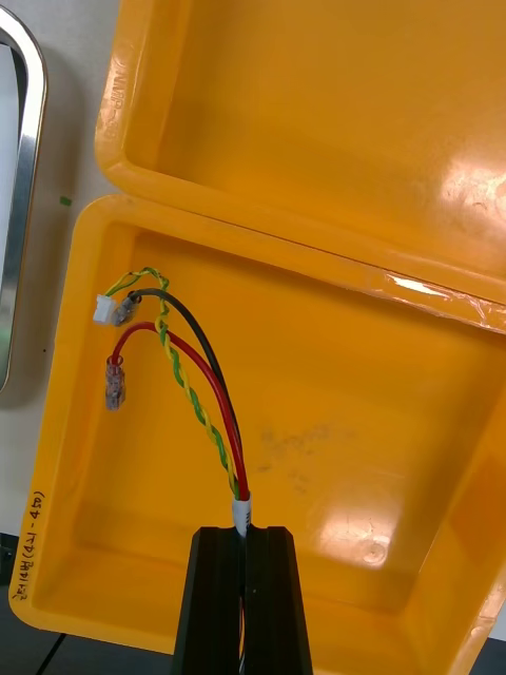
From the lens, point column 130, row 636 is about 29.9 cm away.
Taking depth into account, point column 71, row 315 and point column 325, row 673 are 31.8 cm apart.
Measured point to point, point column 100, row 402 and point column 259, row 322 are 13.6 cm apart.
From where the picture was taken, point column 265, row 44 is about 26.3 cm away.
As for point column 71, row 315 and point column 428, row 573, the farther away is point column 428, row 573.
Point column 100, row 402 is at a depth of 31.8 cm.
